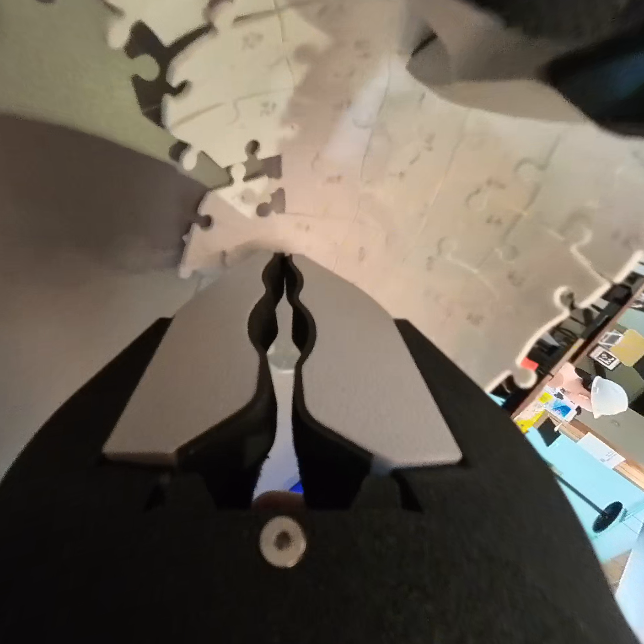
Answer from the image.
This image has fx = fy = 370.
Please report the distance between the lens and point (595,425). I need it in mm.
About 5387 mm
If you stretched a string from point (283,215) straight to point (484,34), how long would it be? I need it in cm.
About 9.0 cm
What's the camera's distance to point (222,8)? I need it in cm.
About 6.8 cm
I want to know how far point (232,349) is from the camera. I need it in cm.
About 8.4 cm
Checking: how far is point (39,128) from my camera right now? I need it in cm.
About 7.4 cm
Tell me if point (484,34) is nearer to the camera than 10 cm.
Yep
